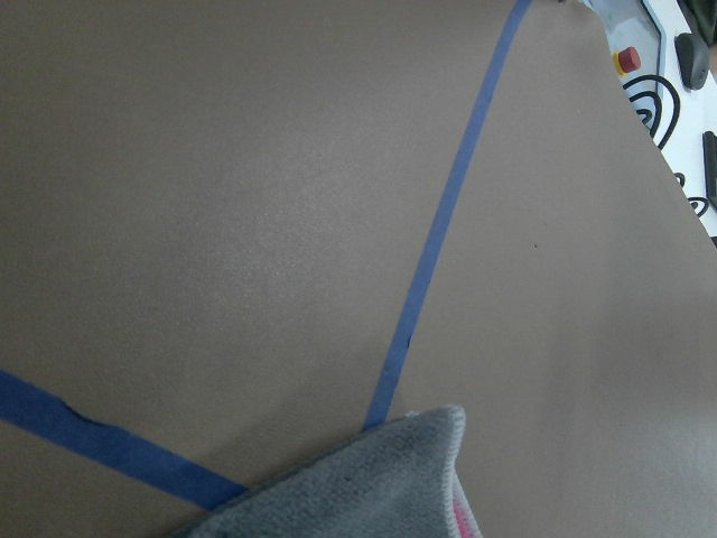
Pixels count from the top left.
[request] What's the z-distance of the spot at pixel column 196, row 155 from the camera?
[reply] 17.3 cm.
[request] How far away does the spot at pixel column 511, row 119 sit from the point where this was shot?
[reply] 30.7 cm.
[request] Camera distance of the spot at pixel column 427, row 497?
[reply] 19.0 cm.
